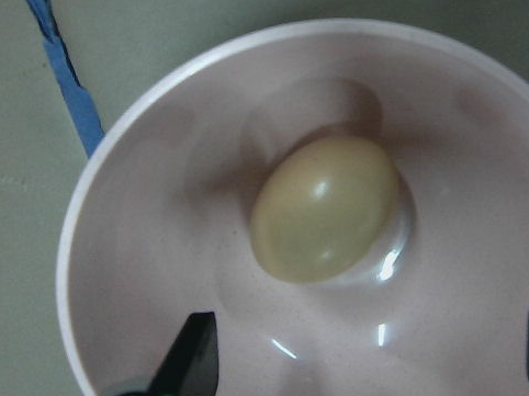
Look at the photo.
1. What is the current distance between the fingertips and the brown egg? Write 'absent' for anything that's not in the picture.
1.5 inches
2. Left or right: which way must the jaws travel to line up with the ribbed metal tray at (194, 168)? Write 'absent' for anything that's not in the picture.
absent
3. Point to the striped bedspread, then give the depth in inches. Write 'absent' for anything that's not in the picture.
absent
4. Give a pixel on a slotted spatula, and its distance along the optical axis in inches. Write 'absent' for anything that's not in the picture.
absent
5. left/right distance from the fingertips to the pink bowl at (138, 162)
Write 'absent' for anything that's not in the picture.
left: 2.6 inches
